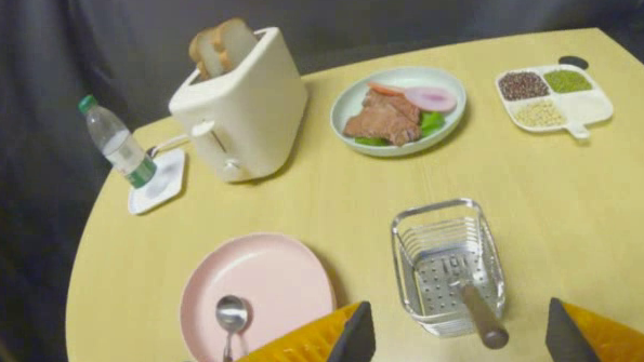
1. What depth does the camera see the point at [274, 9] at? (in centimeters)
73.8 cm
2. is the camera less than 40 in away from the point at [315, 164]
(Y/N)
Y
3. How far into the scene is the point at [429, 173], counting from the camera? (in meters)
0.436 m
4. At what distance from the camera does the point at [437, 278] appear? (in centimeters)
32.2 cm
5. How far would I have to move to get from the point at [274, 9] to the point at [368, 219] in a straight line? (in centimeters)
62.1 cm
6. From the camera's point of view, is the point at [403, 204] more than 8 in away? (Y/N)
Y
